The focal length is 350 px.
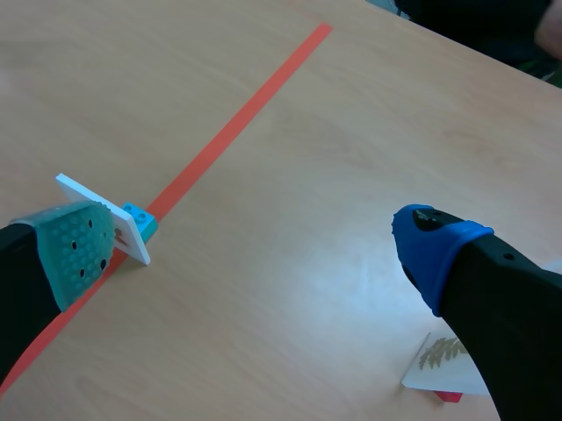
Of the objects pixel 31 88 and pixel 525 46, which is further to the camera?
pixel 525 46

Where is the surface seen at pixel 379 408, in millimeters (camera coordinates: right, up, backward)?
(80, -171, -292)

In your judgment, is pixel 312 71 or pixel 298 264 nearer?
pixel 298 264

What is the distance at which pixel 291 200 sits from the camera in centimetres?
37.1

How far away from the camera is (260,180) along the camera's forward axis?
378mm

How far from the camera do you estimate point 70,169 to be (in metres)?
0.36

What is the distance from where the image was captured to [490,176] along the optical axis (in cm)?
41.6

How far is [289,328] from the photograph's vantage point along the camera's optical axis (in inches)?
12.28

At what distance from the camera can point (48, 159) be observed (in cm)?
36.0

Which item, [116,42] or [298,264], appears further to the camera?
[116,42]

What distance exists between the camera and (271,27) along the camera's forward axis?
0.50m

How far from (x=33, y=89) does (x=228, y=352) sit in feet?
1.24

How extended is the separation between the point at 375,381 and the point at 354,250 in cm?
12.2

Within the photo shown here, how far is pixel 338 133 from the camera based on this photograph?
420 mm

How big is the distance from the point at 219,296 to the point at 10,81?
36.3 centimetres

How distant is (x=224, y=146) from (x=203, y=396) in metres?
0.25

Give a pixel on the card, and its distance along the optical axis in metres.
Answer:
[122,230], 0.267 metres

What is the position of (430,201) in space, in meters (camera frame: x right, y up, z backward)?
(0.165, 0.009, -0.391)
